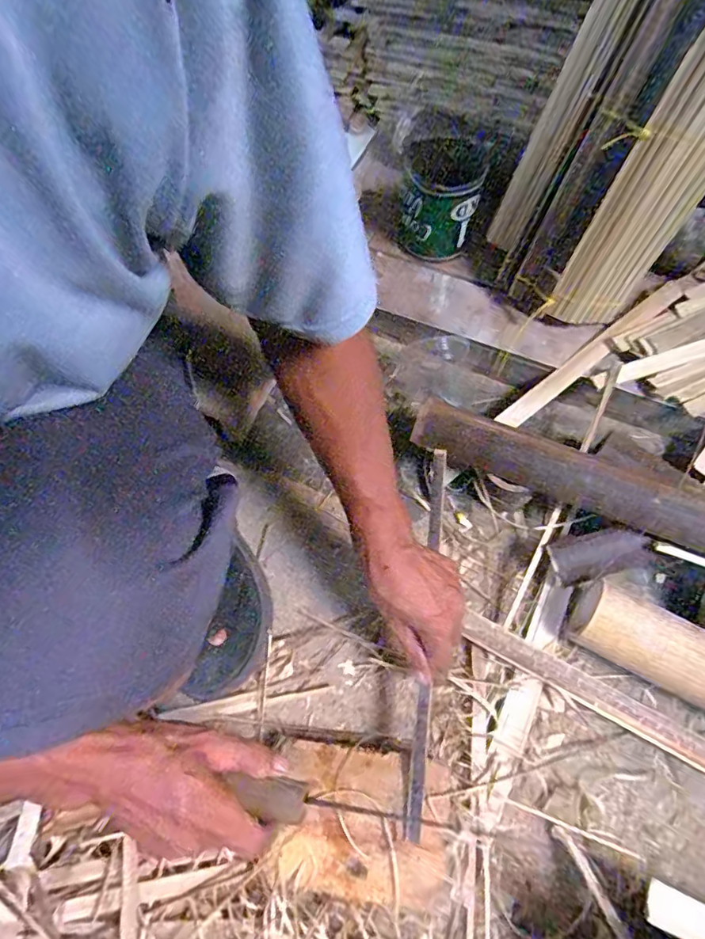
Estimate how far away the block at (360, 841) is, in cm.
47.2
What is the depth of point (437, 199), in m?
0.639
